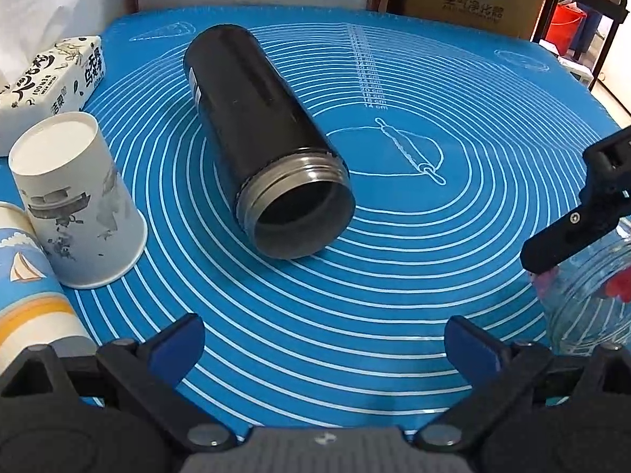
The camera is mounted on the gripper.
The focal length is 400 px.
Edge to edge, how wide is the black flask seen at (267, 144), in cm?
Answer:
6.2 centimeters
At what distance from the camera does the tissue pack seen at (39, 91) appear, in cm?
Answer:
23.9 centimeters
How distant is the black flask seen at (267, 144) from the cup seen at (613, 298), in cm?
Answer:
19.1 centimeters
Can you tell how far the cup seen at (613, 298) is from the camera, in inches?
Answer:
6.1 inches
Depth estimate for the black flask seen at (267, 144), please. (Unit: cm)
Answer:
19.7 centimeters
